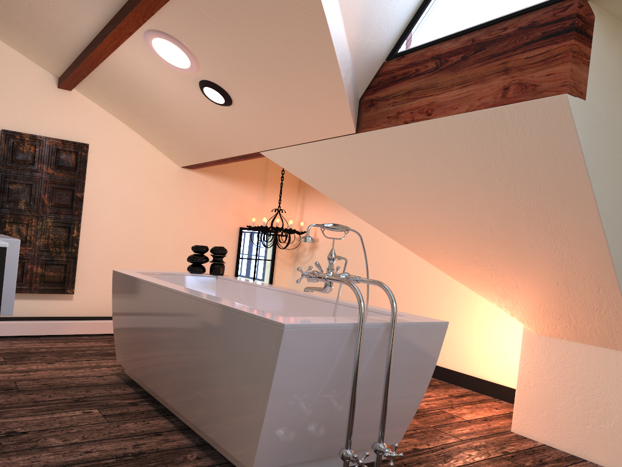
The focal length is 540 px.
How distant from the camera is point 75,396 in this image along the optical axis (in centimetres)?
291

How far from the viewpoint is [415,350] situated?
2.15m

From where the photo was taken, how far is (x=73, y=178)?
451cm

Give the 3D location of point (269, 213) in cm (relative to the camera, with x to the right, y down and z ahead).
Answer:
(-44, -43, 567)

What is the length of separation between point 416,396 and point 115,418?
1.46 metres

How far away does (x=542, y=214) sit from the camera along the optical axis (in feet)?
7.76

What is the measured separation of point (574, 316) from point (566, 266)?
0.31m

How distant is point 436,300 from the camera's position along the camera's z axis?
4145mm

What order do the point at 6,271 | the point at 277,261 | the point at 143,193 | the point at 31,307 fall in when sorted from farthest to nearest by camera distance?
the point at 277,261 → the point at 143,193 → the point at 31,307 → the point at 6,271

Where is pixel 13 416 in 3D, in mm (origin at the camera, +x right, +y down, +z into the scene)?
(-1402, 758, 2532)

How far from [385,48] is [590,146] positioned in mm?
1172

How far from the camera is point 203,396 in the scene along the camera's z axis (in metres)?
2.27

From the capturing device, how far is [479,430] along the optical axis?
2936 mm

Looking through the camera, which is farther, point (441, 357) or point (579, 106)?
point (441, 357)

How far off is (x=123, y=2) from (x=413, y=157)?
1780 mm

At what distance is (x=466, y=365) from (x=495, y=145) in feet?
6.66

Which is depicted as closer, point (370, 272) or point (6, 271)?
point (6, 271)

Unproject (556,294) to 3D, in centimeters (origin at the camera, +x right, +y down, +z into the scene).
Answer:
(118, 19, 258)

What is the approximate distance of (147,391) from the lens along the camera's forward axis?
301 cm

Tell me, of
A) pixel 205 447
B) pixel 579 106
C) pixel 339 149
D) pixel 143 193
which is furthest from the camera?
pixel 143 193

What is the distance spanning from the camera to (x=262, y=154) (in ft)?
12.6

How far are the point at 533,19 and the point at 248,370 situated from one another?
176cm

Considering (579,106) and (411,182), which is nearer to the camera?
(579,106)
